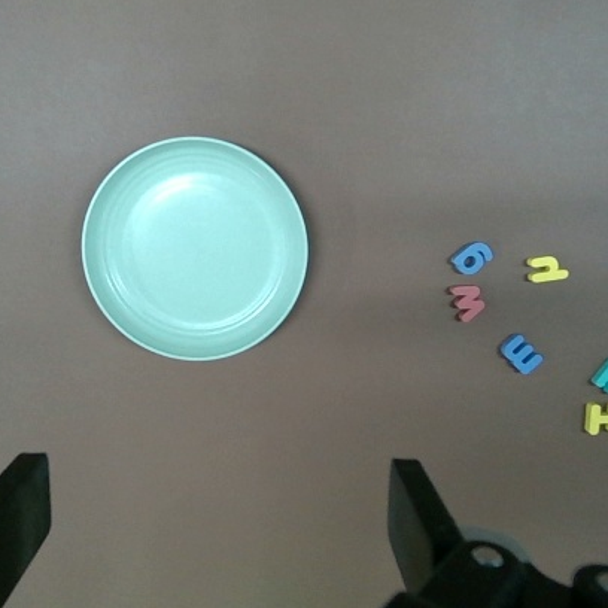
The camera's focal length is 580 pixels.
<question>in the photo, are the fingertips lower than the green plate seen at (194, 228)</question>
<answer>yes</answer>
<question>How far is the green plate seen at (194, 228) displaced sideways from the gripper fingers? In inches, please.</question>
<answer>2 to the left</answer>
